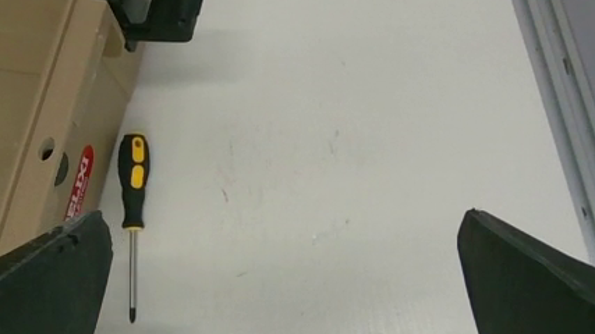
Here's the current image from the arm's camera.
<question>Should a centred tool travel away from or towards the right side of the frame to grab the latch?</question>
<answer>away from</answer>
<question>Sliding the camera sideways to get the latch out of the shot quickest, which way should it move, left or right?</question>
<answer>right</answer>
